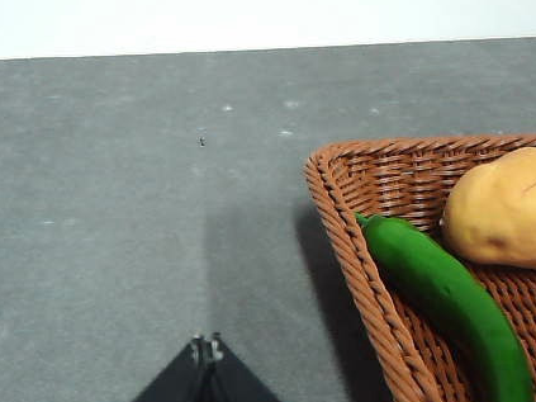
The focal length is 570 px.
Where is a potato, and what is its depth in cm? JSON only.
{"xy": [523, 209], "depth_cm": 28.7}
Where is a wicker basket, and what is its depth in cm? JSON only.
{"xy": [403, 178], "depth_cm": 35.2}
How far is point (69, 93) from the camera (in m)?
0.618
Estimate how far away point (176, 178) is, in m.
0.451
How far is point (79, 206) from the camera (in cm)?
41.8
